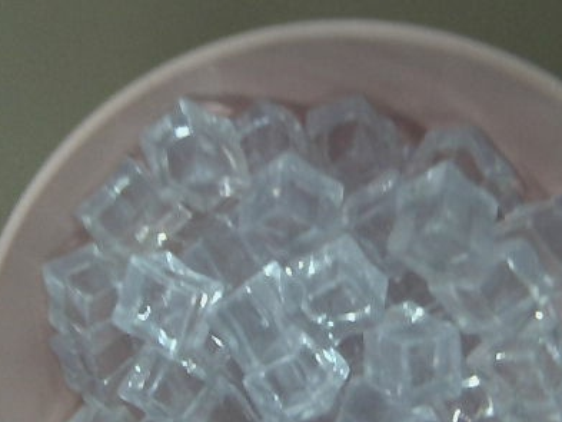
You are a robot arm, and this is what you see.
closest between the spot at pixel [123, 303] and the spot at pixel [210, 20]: the spot at pixel [123, 303]
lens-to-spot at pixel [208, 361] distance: 219 mm
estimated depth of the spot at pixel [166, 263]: 215 mm
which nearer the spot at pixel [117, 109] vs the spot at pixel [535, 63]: the spot at pixel [117, 109]
